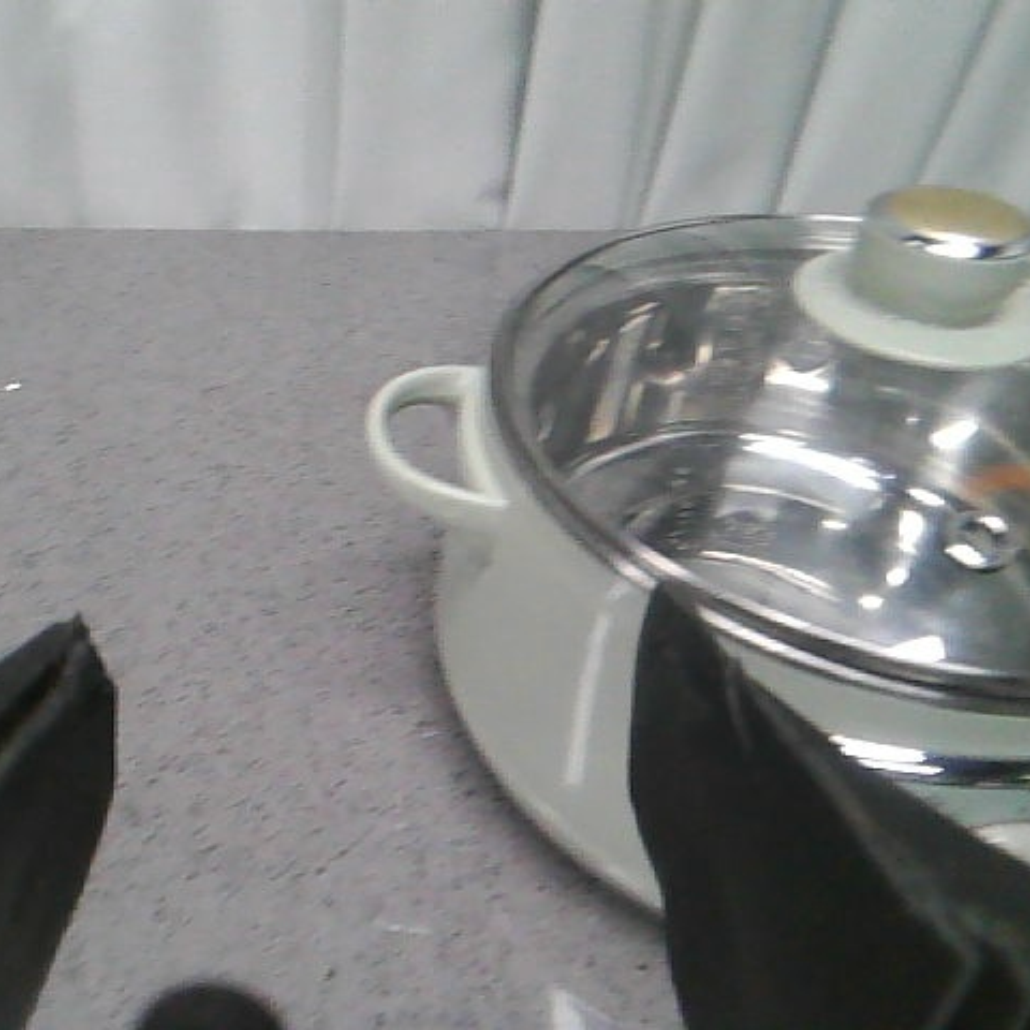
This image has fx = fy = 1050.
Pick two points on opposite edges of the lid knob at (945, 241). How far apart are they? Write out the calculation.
True size ≈ 4.1 cm
Edges: (929, 323), (956, 188)
Size in the image = √((956 − 929)² + (323 − 188)²) = 138 px
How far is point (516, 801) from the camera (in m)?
0.364
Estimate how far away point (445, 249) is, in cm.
68.2
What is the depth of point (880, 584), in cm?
39.5
